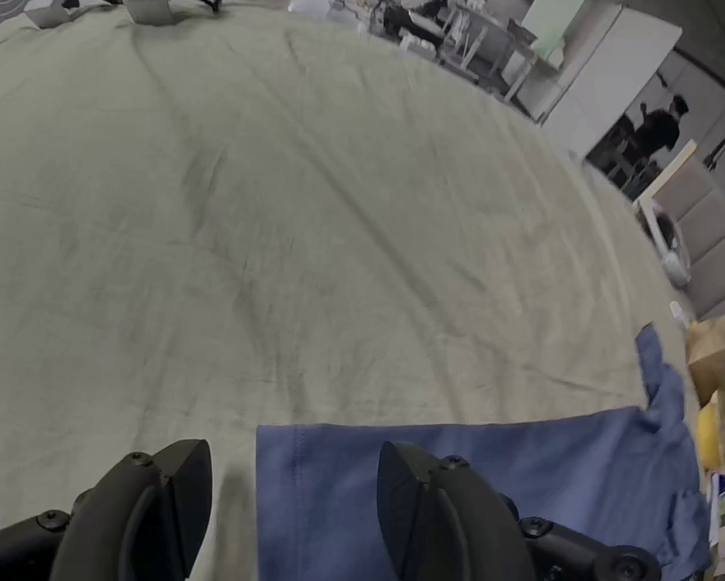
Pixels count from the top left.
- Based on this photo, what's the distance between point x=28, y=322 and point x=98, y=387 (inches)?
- 2.1 in
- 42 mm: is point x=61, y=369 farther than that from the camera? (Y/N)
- Y
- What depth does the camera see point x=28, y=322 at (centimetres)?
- 9.9 cm
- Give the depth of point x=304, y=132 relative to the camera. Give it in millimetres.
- 262 mm
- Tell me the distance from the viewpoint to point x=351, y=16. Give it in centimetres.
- 312.0 cm
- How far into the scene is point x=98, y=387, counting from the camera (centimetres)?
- 10.5 cm
